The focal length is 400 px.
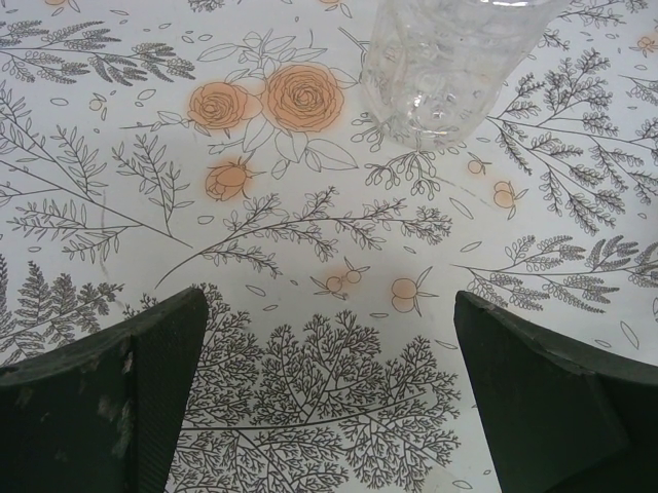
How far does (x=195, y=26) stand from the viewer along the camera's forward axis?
0.671 ft

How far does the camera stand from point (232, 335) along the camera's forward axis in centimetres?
16.6

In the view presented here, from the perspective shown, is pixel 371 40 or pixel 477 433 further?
pixel 371 40

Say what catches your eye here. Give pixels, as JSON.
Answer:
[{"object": "short clear plastic bottle", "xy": [452, 62]}]

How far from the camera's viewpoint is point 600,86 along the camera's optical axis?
211 millimetres

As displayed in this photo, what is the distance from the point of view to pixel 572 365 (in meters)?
0.078

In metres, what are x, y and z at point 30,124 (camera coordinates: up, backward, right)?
(0.057, -0.184, -0.136)

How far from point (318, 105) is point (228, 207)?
0.068 m

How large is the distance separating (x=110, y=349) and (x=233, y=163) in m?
0.117

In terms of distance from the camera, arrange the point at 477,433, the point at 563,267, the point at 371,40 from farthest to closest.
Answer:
the point at 371,40 > the point at 563,267 > the point at 477,433

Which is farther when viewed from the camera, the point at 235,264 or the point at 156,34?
the point at 156,34

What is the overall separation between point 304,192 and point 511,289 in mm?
102

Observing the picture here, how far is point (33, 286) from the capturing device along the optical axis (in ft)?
0.543

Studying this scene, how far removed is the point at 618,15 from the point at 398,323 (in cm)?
21.7

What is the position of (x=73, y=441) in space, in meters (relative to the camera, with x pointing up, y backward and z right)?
(-0.035, -0.071, -0.045)

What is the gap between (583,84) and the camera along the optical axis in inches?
8.28

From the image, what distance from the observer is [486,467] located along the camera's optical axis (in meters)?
0.158

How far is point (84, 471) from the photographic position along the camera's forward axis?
0.074 metres
